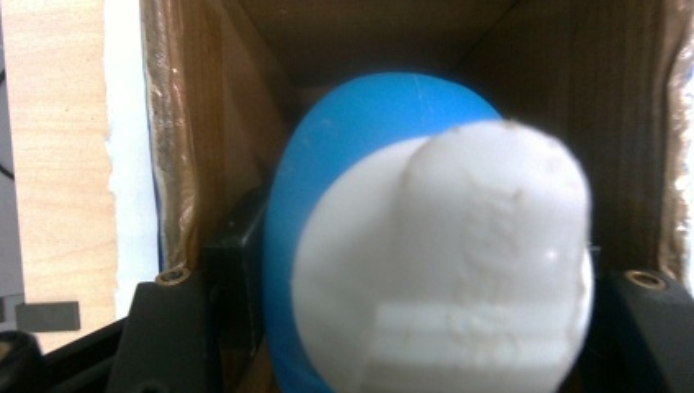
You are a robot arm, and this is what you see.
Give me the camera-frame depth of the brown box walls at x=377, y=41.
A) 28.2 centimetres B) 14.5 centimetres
B

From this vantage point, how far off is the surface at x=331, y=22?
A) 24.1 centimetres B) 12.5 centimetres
B

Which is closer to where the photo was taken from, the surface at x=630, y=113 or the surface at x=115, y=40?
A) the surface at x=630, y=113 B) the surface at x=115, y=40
A

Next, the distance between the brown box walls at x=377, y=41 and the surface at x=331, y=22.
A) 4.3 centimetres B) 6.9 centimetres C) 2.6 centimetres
C

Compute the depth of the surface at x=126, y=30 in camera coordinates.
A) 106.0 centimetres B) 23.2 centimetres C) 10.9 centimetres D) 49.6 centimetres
B

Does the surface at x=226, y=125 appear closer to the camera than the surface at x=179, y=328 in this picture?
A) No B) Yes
A

